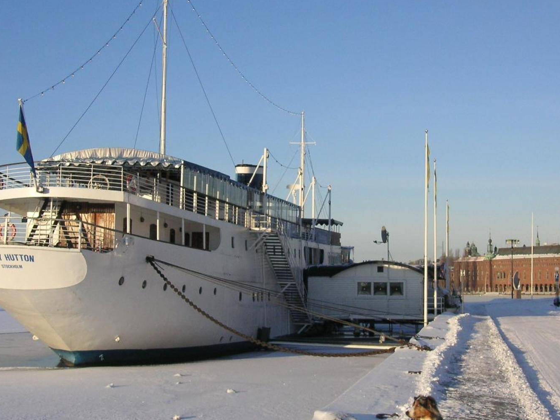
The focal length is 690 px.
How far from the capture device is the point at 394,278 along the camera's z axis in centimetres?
3606

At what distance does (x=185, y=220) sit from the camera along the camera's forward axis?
24.4 metres

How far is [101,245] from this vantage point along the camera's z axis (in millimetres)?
19522

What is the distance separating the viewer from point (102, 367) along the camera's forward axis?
20.3m

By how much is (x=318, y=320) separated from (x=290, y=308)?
530cm

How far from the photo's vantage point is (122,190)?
2005 centimetres

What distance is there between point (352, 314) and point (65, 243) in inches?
790

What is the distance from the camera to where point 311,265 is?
3984 centimetres

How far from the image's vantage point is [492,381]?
1375 centimetres

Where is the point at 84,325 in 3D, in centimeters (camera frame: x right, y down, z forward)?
(-546, 323, 1934)

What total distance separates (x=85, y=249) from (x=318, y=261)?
24.9 metres

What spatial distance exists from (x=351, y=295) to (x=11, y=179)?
65.5ft

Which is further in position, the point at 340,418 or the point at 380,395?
the point at 380,395

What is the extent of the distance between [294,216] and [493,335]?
593 inches

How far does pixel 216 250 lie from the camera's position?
24.8 metres

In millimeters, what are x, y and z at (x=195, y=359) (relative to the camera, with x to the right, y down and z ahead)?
(-2886, 5110, 23668)

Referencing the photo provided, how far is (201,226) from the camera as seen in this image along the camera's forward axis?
83.6ft

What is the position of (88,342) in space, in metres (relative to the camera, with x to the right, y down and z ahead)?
(-5.50, 3.81, 19.92)

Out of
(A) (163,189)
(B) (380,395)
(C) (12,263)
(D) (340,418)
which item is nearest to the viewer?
(D) (340,418)

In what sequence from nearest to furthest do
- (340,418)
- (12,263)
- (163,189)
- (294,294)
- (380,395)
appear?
1. (340,418)
2. (380,395)
3. (12,263)
4. (163,189)
5. (294,294)

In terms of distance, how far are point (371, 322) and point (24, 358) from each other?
20014 mm

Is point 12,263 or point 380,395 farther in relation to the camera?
point 12,263
